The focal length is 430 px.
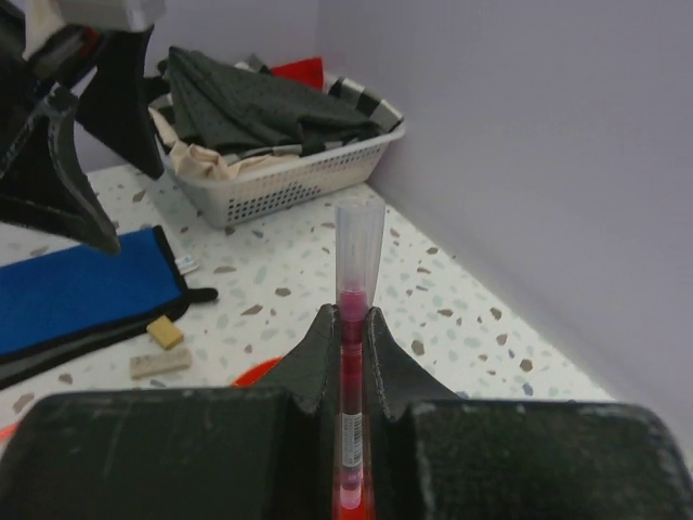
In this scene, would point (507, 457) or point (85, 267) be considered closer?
point (507, 457)

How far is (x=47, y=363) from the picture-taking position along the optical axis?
15.97 inches

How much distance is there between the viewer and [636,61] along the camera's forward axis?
38.7 cm

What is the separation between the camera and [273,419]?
0.04 meters

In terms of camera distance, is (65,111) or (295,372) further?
(65,111)

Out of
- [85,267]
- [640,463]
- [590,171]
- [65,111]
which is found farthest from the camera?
[85,267]

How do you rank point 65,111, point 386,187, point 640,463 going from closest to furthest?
point 640,463 < point 65,111 < point 386,187

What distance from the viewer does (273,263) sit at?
0.55m

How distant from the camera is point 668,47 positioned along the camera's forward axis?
14.37 inches

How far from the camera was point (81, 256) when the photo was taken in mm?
493

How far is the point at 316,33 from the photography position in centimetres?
73.8

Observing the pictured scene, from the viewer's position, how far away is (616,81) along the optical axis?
0.41 meters

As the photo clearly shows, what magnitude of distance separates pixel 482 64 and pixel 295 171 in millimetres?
265

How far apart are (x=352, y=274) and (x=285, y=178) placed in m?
0.45

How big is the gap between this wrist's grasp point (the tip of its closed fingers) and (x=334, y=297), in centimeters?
37.9

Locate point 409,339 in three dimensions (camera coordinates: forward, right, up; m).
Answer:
(0.499, 0.064, -0.085)

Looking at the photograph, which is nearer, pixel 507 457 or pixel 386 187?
pixel 507 457

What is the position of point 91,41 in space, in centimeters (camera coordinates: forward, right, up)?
(25.0, -15.7, 13.3)

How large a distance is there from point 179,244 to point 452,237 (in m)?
0.39

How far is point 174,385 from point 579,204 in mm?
473

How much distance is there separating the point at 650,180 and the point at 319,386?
457mm

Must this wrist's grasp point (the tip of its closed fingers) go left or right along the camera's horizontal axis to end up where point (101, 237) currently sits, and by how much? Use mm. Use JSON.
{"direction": "left", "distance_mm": 166}

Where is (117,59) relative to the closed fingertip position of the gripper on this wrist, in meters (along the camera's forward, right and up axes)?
(0.139, -0.162, 0.160)

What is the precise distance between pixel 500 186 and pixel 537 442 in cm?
56.1

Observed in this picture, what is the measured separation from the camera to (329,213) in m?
0.64

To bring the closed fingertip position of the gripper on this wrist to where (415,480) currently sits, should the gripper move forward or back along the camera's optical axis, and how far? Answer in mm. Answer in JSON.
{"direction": "back", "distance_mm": 113}

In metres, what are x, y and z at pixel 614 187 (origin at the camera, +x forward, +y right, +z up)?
(0.440, 0.271, 0.082)
